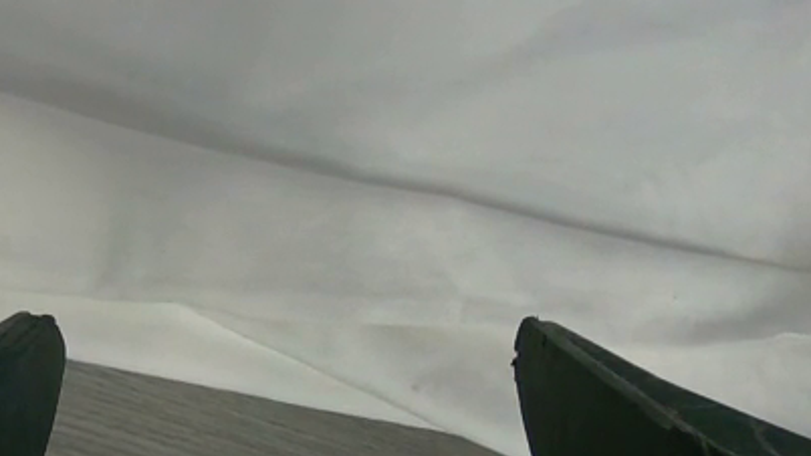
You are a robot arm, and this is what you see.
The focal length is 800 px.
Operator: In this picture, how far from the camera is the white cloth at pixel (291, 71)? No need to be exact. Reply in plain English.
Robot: Roughly 9 inches.
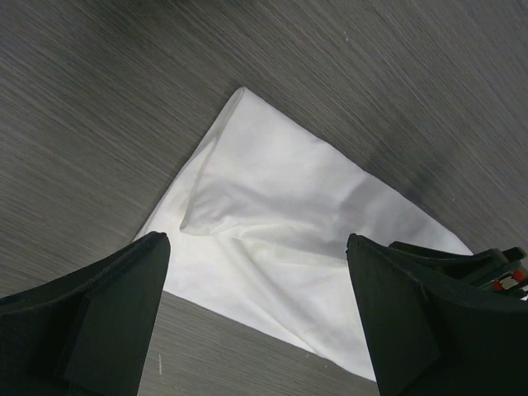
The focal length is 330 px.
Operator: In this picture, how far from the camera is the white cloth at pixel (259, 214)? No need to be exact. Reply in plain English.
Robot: Roughly 12 inches.
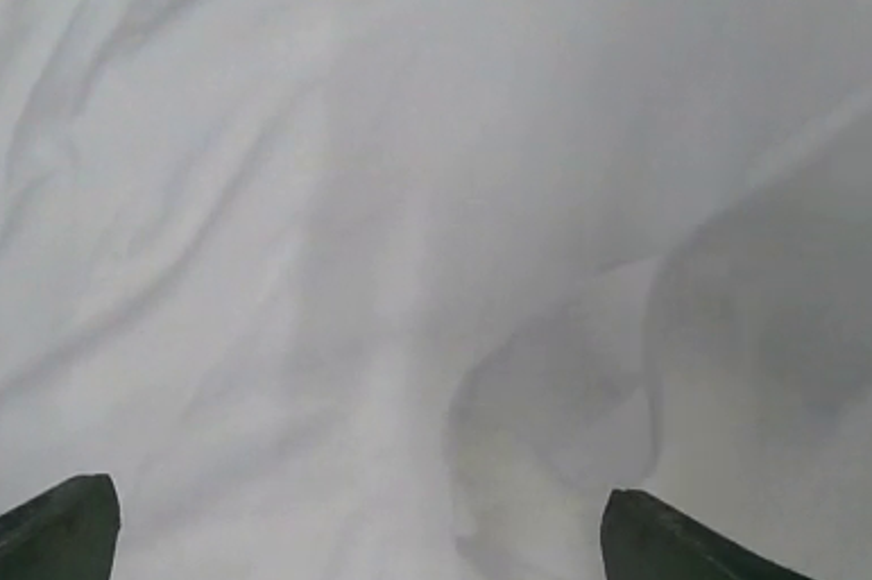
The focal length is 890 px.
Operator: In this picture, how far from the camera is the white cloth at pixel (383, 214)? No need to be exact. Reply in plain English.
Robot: Roughly 9 inches.
